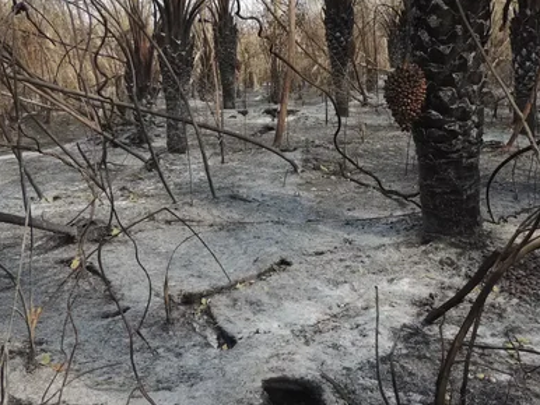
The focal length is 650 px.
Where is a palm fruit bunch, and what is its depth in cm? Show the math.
Position in the image: (406, 94)
Edge pixels: (403, 130), (407, 63)
Span in the image = sqrt((407 - 403)**2 + (130 - 63)**2) = 67 px
Actual span ~ 33.1 cm
Distance = focal length * actual span / span in the image = 650 * 33.1 / 67 = 321.1 cm
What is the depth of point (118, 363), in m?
2.586
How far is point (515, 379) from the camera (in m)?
2.510
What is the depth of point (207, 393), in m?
2.442
